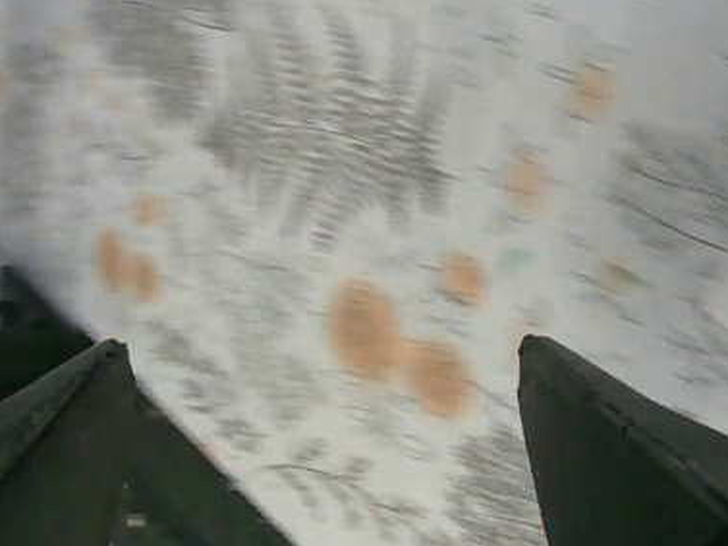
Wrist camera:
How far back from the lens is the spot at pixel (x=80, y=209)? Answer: 20.0 in, roughly.
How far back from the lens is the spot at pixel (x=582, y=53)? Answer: 9.7 in, roughly.
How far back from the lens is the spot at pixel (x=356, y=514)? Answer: 13.6 in, roughly.
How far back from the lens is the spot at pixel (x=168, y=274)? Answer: 17.2 in, roughly.
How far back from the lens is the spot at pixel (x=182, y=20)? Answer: 15.8 in, roughly.
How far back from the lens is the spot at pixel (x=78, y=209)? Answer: 20.0 in, roughly.
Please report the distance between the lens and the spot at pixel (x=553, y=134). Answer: Maybe 10.2 in.
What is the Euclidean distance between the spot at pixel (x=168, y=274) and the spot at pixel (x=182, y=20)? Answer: Looks like 5.1 in.
